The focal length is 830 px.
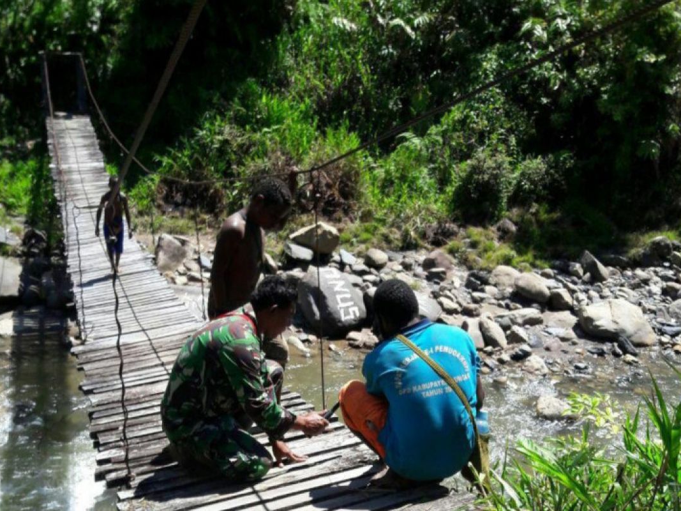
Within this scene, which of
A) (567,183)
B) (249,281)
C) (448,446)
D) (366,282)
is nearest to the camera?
(448,446)

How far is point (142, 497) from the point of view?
2.93 metres

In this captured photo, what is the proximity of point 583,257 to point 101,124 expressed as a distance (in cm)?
626

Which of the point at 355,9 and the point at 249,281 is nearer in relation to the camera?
the point at 249,281

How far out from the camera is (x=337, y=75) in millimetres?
11235

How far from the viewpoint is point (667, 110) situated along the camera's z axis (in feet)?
30.5

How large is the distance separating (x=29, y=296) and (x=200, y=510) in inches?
230

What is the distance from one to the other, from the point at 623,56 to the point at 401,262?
3.59 m

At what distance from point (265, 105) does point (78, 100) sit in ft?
7.62

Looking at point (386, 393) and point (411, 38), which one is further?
point (411, 38)

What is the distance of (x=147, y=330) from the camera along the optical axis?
16.4ft

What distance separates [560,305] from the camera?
311 inches

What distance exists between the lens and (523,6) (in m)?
11.0

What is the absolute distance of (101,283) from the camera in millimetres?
6090

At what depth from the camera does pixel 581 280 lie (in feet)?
27.9

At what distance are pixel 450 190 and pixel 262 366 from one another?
7167 millimetres

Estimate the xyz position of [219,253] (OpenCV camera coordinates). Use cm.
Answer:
(-52, -1, 359)

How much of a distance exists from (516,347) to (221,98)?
5.38 metres

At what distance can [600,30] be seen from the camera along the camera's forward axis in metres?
2.10

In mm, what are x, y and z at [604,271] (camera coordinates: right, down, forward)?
(2701, 167, 8504)

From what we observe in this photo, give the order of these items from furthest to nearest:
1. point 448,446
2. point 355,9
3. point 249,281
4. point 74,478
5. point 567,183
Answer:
point 355,9
point 567,183
point 74,478
point 249,281
point 448,446

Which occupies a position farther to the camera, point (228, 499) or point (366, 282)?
point (366, 282)

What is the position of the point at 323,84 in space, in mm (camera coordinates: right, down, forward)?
(-232, -2305, 11220)
